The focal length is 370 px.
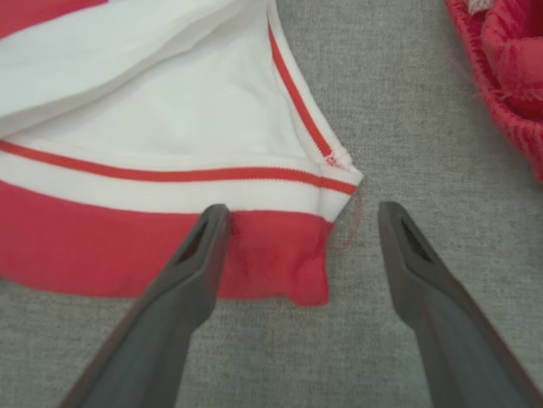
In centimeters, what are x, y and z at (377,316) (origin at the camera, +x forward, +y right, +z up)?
(11.9, 3.4, -3.6)

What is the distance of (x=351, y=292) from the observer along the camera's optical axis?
0.122 m

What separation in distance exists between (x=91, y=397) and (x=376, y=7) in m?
0.158

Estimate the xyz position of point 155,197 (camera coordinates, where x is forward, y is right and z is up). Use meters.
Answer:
(0.124, -0.037, 0.002)

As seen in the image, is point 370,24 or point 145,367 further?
point 370,24

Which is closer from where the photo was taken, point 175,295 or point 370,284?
point 175,295

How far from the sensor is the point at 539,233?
0.120m

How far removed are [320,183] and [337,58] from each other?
56mm

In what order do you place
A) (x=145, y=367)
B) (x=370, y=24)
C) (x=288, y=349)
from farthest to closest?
(x=370, y=24) → (x=288, y=349) → (x=145, y=367)

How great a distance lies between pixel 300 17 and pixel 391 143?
6.5cm

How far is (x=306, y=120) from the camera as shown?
5.21 inches

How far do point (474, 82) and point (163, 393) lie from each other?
5.55 inches

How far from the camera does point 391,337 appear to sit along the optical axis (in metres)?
0.118

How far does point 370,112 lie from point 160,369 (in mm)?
108

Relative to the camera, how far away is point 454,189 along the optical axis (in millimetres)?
126

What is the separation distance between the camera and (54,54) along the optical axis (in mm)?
129

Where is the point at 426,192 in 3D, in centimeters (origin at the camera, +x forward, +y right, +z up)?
(12.7, 5.4, 0.4)

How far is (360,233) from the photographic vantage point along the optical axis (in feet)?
0.412

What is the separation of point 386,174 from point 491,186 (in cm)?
3.6

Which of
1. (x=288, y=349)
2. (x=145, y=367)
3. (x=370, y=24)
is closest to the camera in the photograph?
(x=145, y=367)

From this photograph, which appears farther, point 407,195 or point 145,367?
point 407,195

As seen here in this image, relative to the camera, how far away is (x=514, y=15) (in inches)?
4.22

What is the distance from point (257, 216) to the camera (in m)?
0.116
